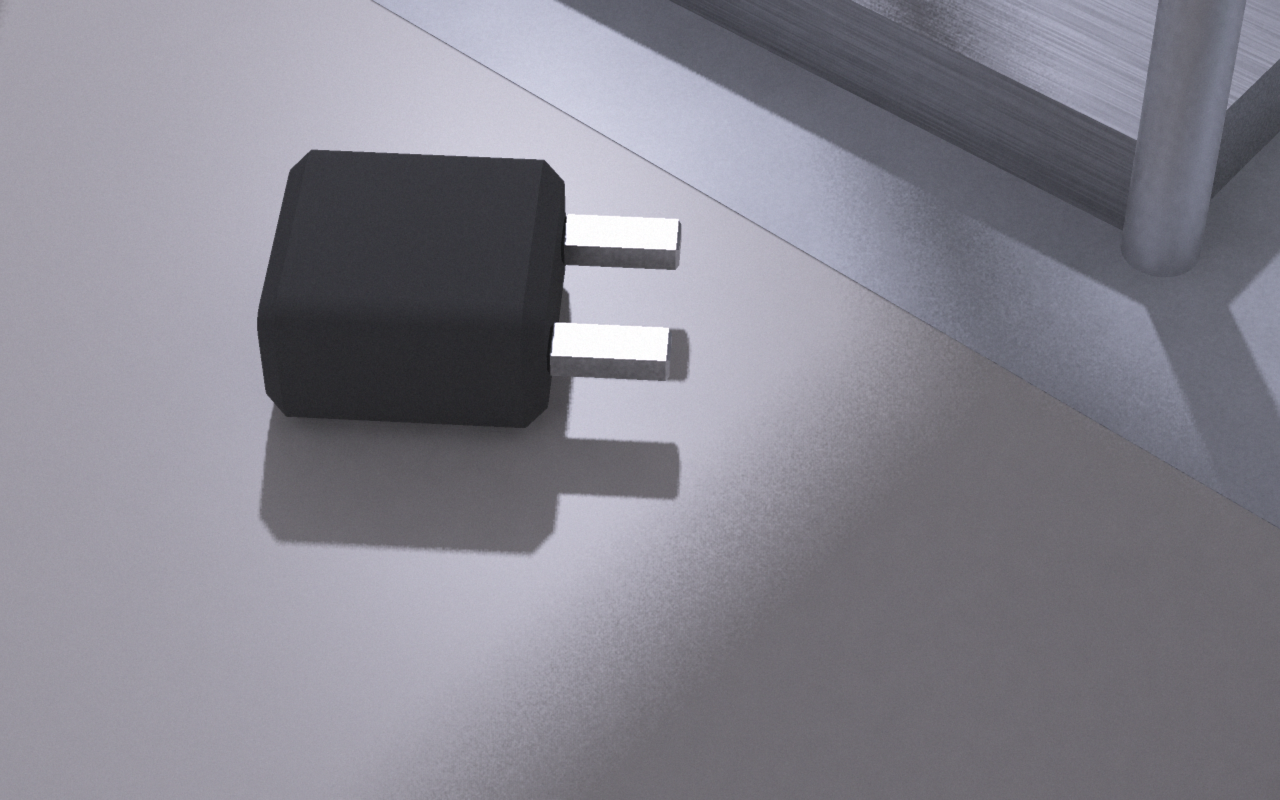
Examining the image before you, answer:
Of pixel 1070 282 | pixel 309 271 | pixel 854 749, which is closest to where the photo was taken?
pixel 854 749

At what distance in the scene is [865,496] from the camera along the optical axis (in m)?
0.404

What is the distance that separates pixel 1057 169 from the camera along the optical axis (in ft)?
1.447

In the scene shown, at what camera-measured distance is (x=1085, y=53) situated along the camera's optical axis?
440 millimetres

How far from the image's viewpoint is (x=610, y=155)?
45.2 centimetres

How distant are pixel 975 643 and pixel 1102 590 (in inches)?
0.77

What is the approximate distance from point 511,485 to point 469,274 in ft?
0.096

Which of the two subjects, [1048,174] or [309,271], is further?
[1048,174]

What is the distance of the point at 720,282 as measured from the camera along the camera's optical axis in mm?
433

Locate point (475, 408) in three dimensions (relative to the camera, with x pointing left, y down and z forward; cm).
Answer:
(2.3, 0.1, 40.6)

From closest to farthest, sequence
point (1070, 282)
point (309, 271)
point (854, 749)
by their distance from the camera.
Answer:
point (854, 749), point (309, 271), point (1070, 282)

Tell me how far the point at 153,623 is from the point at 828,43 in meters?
0.144

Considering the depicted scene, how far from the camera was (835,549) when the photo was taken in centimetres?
39.7

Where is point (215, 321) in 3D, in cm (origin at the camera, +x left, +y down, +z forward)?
(6.1, -1.1, 42.7)

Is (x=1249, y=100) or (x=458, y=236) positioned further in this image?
(x=1249, y=100)

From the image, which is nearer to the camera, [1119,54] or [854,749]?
[854,749]

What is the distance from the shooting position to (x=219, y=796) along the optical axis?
369 mm

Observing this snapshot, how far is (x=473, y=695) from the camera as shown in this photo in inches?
14.97

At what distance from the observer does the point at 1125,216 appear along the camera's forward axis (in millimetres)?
433

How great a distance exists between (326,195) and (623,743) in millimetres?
92

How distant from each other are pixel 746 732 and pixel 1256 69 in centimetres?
13.4

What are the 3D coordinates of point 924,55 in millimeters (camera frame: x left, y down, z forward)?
(-43, -52, 446)

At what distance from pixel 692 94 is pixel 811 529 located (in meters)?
0.091
